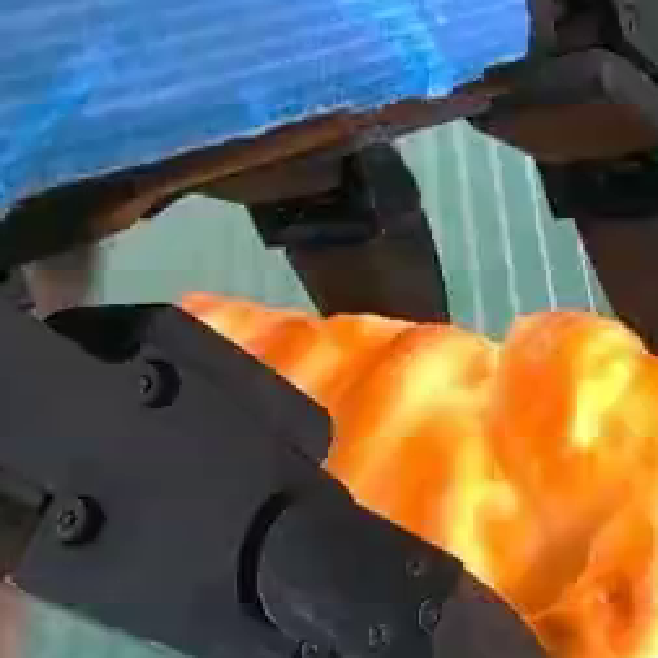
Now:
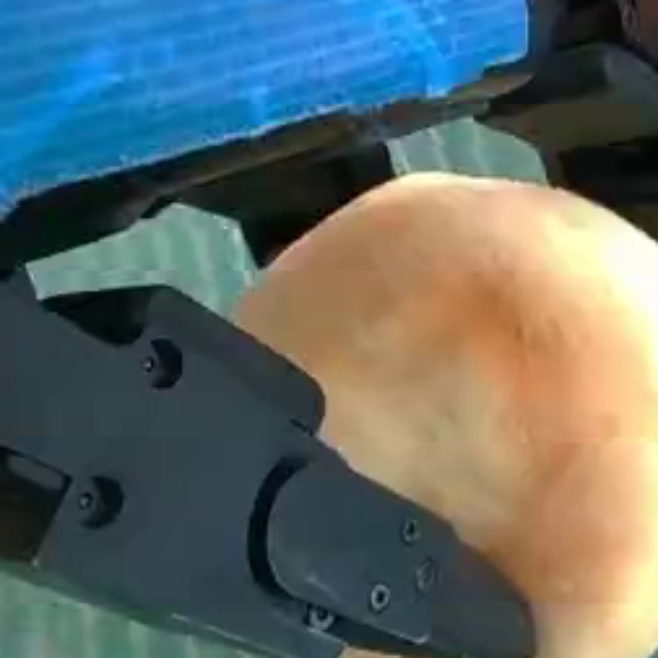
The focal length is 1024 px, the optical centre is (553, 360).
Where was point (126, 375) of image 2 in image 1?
on the gripper
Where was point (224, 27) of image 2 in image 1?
on the gripper
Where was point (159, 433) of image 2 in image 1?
on the gripper
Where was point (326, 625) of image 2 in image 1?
on the gripper
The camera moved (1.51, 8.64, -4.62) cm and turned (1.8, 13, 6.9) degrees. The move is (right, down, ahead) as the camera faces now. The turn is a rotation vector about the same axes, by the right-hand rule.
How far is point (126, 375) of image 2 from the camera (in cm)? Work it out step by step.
Same point in image 1: it moves with the camera, so can't triangulate
Estimated depth: about 8.1 cm
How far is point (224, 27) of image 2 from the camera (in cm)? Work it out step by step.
Same point in image 1: it moves with the camera, so can't triangulate
Estimated depth: about 6.0 cm
